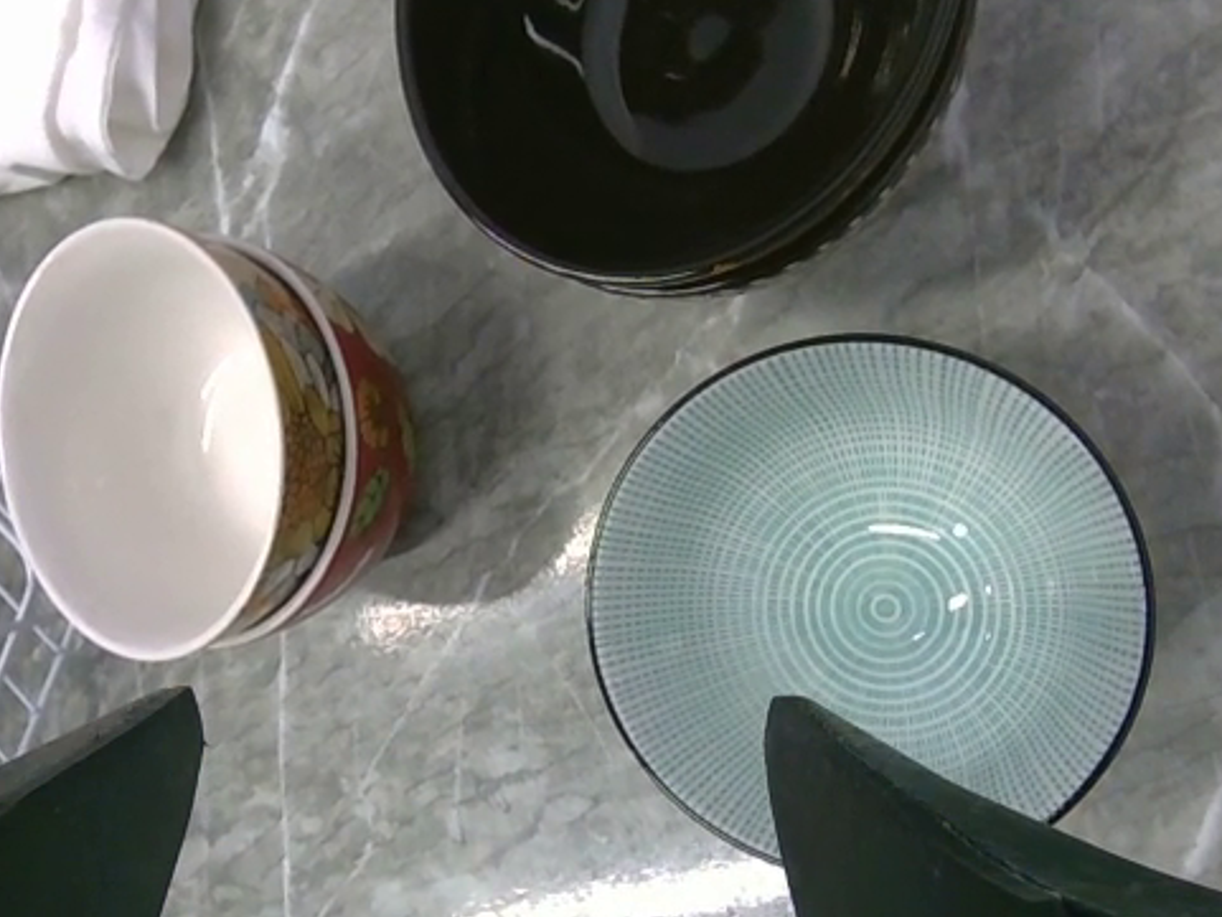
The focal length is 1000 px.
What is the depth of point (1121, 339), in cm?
22.6
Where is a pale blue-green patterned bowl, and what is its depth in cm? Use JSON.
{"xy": [867, 527], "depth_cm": 24.1}
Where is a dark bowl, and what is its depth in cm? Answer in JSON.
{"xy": [649, 138], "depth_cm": 23.3}
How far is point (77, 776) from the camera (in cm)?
11.0
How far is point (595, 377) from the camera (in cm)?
28.9
